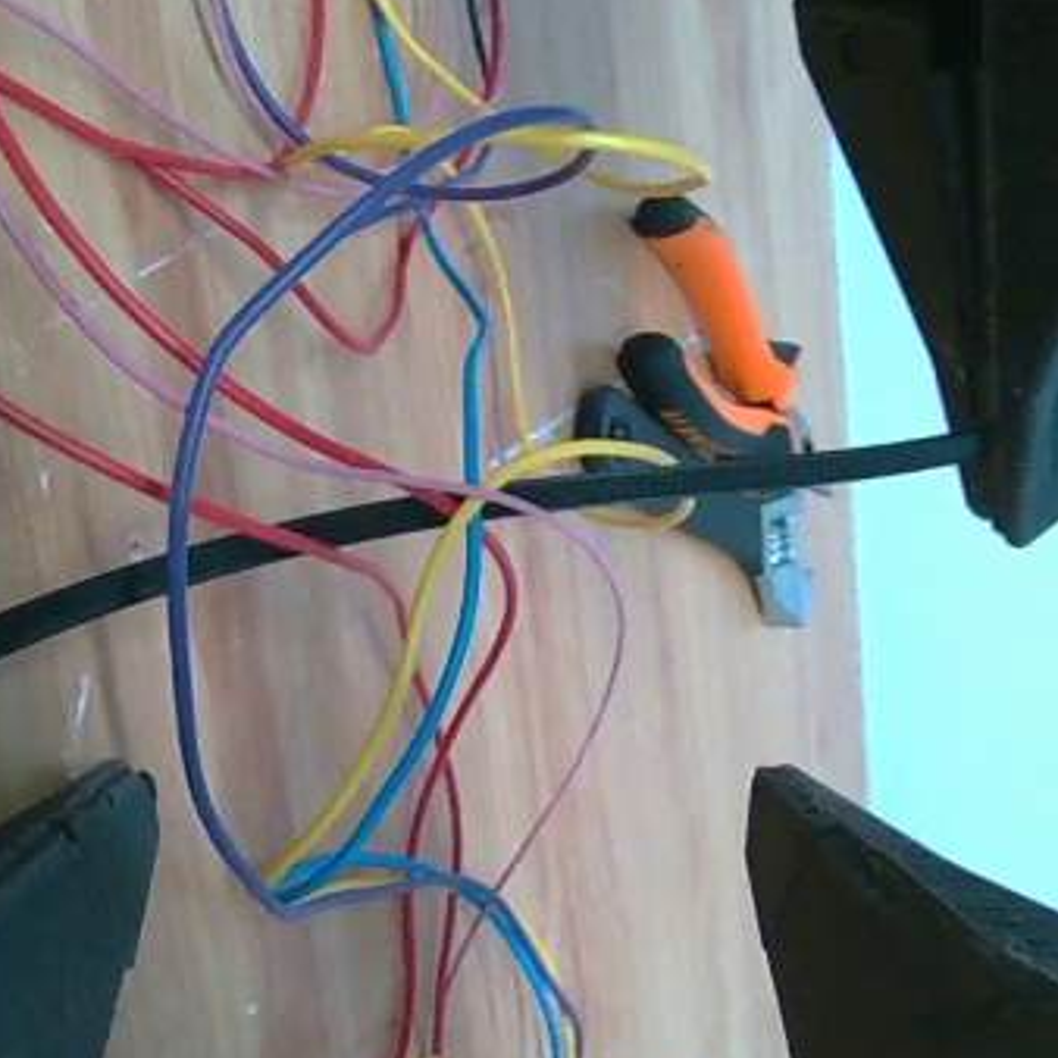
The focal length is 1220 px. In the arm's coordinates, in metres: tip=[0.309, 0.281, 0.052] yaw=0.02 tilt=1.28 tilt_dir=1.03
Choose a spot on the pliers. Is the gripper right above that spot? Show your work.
Pliers: at (715, 411)
Where the gripper would land: (190, 784)
Offset right in the image ≈ 0.176 m
Offset up in the image ≈ 0.091 m
Image right, in the arm's axes = (cos(yaw), sin(yaw)) = (cos(0.02), sin(0.02)) = (1.000, 0.020)
Image up, in the arm's axes = (-sin(yaw), cos(yaw)) = (-0.020, 1.000)
Move = offset right * image right + offset up * image up = 0.176 * (1.000, 0.020) + 0.091 * (-0.020, 1.000) = (0.174, 0.095) m
New position = tip + move = (0.309, 0.281) + (0.174, 0.095) = (0.483, 0.376) m
Distance to move = sqrt(0.174^2 + 0.095^2) = 0.198 m
Lined up (within 0.02 m)? 0.198 >= 0.02, so no
